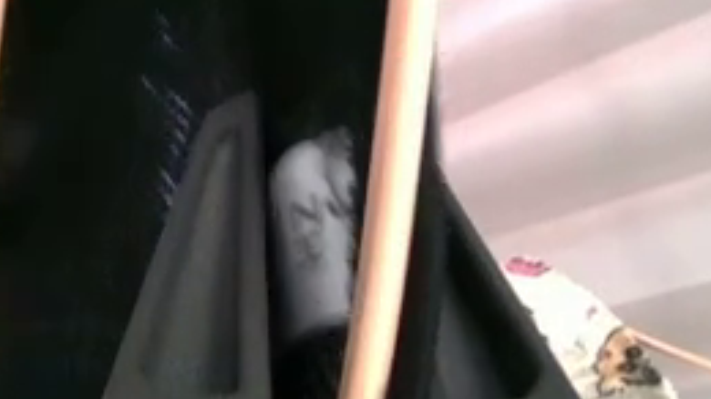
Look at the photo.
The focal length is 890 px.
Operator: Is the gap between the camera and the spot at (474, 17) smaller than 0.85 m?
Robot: no
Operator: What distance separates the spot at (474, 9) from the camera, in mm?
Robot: 1326 mm
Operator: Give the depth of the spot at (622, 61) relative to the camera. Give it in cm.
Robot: 119.1 cm
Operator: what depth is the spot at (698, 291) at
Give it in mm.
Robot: 1124 mm
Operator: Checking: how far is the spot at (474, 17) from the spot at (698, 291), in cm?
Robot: 48.6 cm
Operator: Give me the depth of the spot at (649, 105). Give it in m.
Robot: 1.167 m
